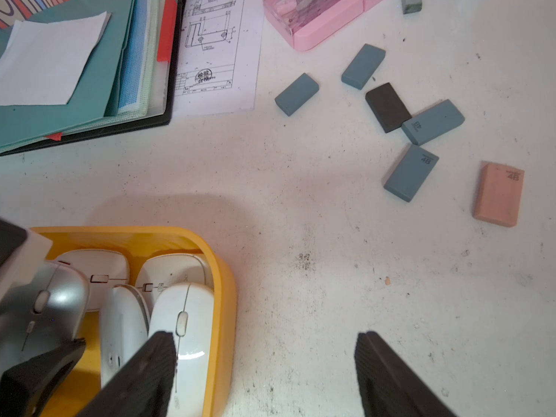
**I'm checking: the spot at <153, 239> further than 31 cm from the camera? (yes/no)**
no

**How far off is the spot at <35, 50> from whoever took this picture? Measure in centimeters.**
37.7 cm

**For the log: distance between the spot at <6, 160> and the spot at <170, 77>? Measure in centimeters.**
29.2 cm

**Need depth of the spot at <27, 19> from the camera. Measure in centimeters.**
41.8 cm

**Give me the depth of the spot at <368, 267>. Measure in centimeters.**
22.7 cm

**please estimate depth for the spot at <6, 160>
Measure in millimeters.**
370 mm

